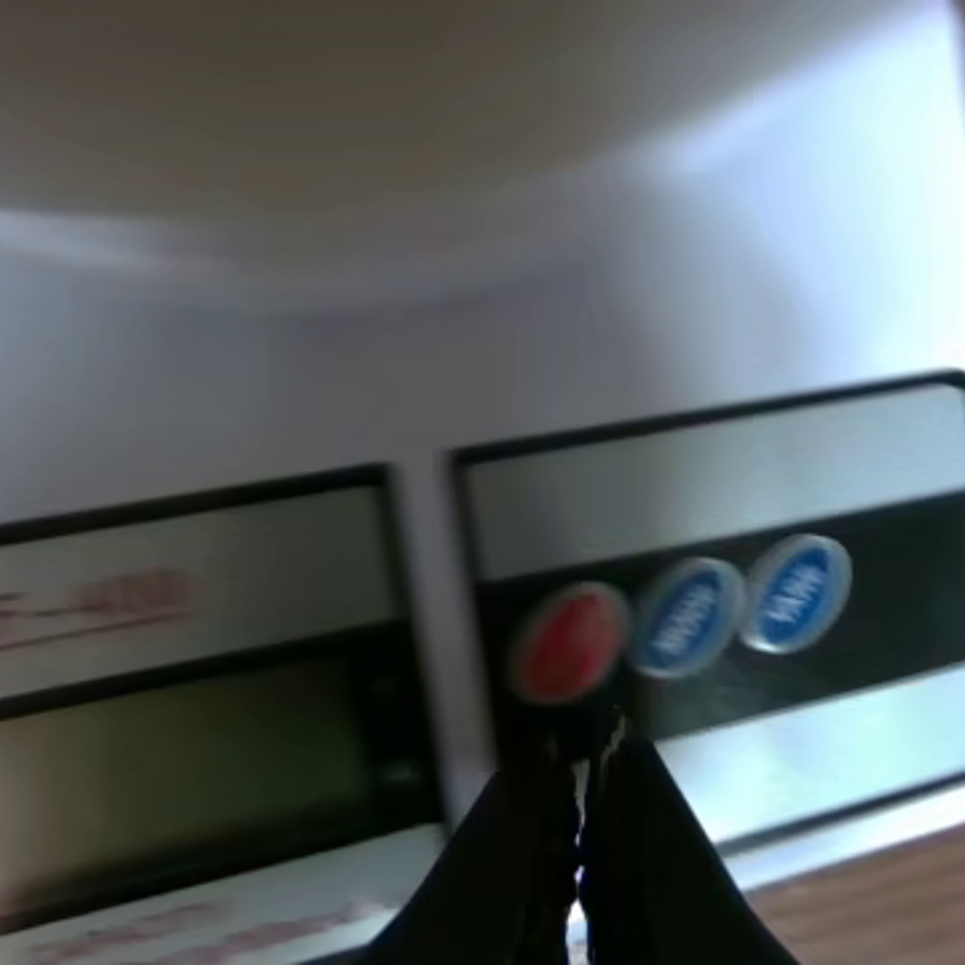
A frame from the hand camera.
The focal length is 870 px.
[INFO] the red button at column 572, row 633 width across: 1 centimetre.
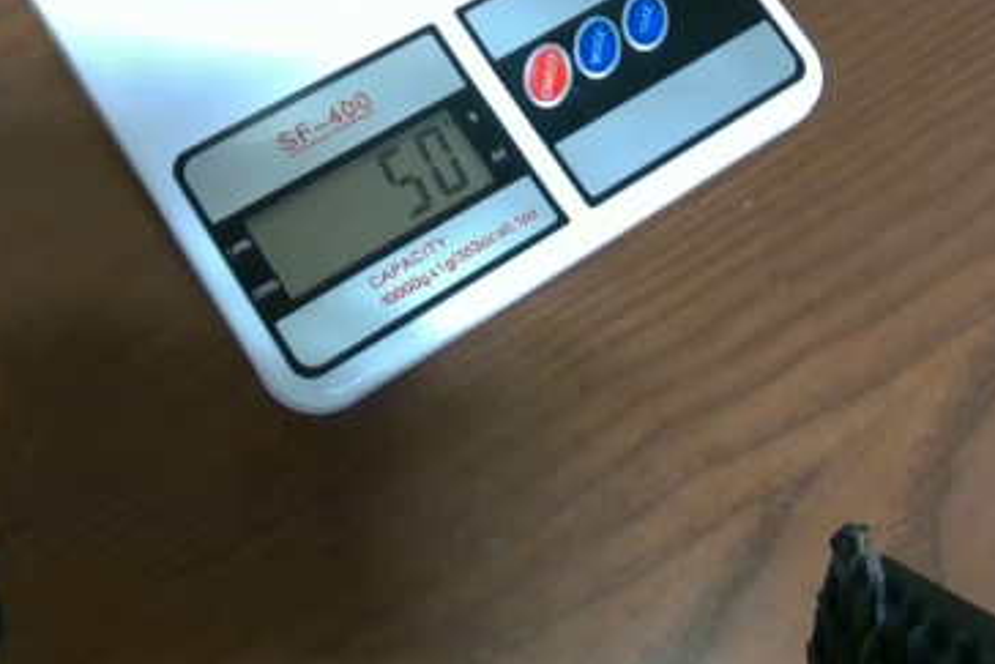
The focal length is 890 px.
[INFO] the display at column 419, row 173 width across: 2 centimetres.
